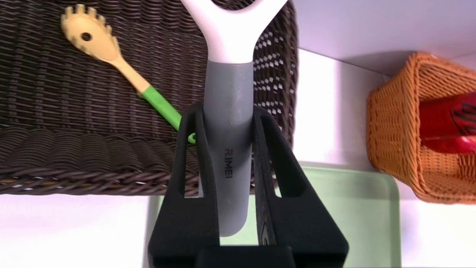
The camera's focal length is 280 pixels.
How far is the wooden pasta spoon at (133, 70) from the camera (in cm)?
27.1
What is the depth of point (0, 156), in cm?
18.1
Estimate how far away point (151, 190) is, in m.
0.20
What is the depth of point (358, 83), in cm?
45.7
